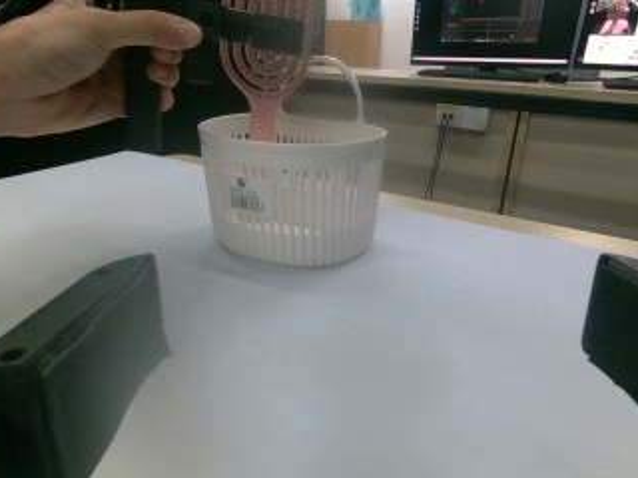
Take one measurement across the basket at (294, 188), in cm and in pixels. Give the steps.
True span: about 16.3 cm
Opposite edges: (214, 226), (382, 130)
Span in pixels = sqrt((382 - 214)^2 + (226 - 130)^2) = 193 px
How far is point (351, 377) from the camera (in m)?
0.235
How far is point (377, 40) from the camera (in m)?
4.310
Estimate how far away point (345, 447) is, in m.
0.194
